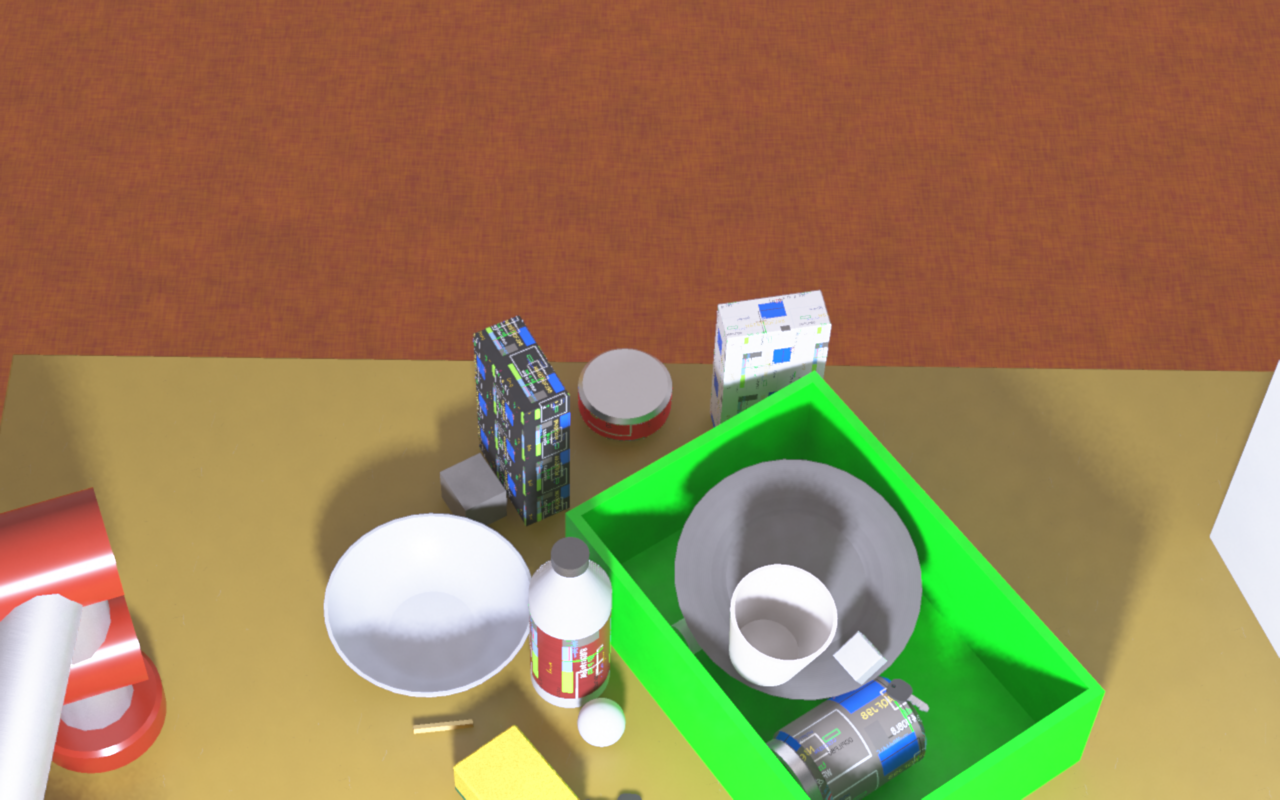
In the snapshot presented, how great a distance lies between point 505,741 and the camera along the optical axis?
6.642ft

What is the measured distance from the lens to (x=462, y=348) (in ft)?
10.761

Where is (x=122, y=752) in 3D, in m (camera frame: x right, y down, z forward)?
(-0.422, 0.287, 2.026)

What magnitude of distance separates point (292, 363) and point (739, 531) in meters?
0.481

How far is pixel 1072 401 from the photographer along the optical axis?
2.283 metres

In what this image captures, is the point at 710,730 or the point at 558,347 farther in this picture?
the point at 558,347

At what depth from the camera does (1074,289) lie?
3.361 m

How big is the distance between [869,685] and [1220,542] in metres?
0.379

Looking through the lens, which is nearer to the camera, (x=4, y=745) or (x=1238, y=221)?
(x=4, y=745)

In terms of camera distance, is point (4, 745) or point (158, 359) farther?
point (158, 359)

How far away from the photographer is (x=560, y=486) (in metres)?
2.167

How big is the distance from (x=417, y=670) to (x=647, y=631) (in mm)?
212

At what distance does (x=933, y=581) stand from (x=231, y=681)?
1.975 feet

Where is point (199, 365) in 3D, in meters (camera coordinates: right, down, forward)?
(-0.405, -0.032, 2.284)

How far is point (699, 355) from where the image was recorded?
10.769 feet

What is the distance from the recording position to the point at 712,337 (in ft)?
10.827

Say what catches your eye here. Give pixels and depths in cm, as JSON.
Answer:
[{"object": "jar", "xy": [851, 743], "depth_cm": 198.3}, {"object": "bottle", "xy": [570, 626], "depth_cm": 197.9}]

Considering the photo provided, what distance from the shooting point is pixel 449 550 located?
7.052 feet
